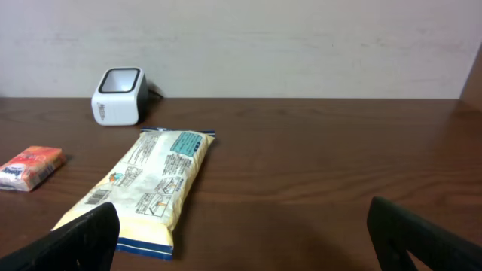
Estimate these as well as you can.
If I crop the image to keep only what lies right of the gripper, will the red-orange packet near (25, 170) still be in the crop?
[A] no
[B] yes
A

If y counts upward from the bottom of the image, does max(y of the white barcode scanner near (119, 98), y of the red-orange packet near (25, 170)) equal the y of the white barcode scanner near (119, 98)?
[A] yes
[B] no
A

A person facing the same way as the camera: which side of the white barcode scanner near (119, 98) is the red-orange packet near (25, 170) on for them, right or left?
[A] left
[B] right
A

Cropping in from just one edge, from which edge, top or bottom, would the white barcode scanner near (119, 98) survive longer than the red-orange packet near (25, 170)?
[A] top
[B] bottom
B

